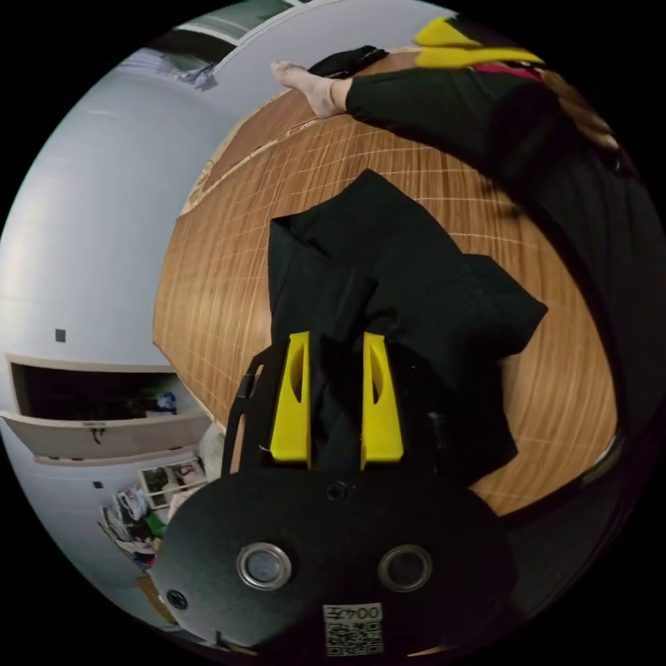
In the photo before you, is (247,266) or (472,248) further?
(247,266)

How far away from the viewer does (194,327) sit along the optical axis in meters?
0.739

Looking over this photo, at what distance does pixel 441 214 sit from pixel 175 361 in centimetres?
130.5

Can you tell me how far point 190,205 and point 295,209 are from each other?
1667 mm

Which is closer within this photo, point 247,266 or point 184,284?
point 247,266

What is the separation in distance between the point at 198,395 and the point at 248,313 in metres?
0.471

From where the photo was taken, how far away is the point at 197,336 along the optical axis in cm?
71.0

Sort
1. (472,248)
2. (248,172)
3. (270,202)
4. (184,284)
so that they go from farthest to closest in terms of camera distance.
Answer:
(184,284), (248,172), (270,202), (472,248)

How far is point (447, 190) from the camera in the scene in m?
0.276

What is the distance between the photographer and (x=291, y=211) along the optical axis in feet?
1.592

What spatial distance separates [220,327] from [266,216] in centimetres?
40.4

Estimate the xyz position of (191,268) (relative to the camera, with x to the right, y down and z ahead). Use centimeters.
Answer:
(-79.8, -39.4, 86.8)

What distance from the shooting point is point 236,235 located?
2.065 feet

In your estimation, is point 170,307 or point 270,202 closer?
point 270,202

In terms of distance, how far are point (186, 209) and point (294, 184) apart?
165.5cm

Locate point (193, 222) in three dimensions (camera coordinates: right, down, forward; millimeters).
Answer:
(-1052, -861, 1057)

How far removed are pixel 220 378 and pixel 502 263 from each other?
2.564 ft

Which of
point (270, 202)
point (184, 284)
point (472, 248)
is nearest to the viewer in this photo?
point (472, 248)

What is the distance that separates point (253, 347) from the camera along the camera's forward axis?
0.499 meters

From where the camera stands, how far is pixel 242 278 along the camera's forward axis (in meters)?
0.563

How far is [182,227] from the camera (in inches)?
48.08

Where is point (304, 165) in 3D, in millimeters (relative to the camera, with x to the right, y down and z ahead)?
(-104, -572, 489)

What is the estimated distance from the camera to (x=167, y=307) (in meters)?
1.102
